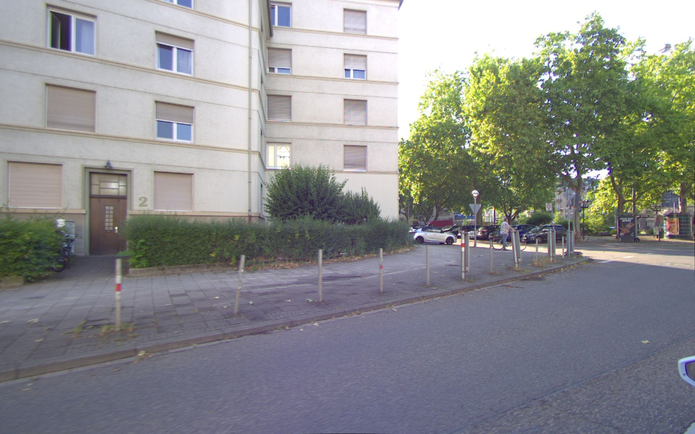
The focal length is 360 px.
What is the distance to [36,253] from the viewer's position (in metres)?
8.81

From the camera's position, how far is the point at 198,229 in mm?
10024

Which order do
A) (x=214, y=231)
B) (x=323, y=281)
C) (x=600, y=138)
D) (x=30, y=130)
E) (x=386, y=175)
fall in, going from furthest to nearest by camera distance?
(x=600, y=138)
(x=386, y=175)
(x=30, y=130)
(x=214, y=231)
(x=323, y=281)

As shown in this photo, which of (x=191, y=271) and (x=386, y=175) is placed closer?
(x=191, y=271)

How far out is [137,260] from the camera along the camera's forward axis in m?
9.12

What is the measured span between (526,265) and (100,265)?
42.9ft

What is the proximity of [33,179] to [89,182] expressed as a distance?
1735 millimetres

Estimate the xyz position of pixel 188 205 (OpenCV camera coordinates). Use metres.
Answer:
(-7.48, -0.62, 16.45)

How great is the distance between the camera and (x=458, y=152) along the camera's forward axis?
1778 inches

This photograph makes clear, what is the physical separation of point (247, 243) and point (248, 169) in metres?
7.57

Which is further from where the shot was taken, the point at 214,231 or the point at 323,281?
the point at 214,231

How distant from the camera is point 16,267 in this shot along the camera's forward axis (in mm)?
7900

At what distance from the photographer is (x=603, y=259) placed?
1335cm

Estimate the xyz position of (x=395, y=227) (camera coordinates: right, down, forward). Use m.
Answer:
(2.29, 0.39, 17.84)

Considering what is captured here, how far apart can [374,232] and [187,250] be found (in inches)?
312

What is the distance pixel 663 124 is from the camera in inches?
1149

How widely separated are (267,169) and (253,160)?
5.31 metres

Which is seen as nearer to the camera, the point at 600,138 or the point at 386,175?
the point at 386,175

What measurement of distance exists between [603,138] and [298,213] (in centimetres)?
2658

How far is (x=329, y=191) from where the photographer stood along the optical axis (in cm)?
1519

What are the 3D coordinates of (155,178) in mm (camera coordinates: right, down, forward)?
(-8661, -1767, 15827)

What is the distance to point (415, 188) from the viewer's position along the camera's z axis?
52.3 meters

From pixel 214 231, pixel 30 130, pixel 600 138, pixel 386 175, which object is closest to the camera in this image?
pixel 214 231
